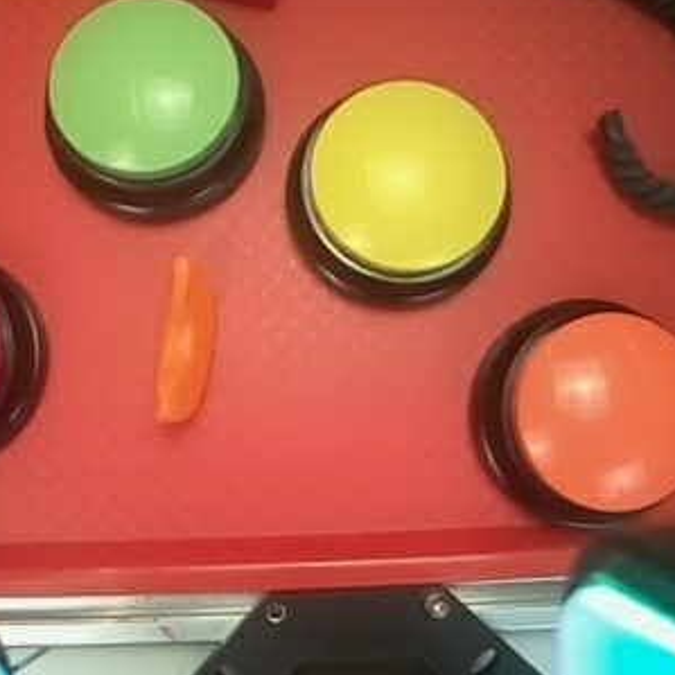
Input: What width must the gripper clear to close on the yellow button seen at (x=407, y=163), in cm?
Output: 7.4
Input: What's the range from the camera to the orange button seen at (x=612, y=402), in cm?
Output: 26.4
